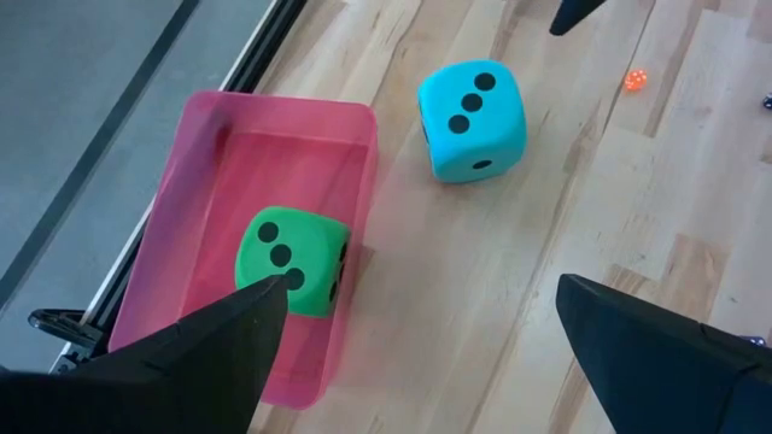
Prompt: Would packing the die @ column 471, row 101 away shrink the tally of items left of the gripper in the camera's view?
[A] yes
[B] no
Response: B

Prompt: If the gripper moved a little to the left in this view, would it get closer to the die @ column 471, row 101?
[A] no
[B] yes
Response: A

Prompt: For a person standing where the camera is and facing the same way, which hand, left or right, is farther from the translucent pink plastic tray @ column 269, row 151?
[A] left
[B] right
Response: B

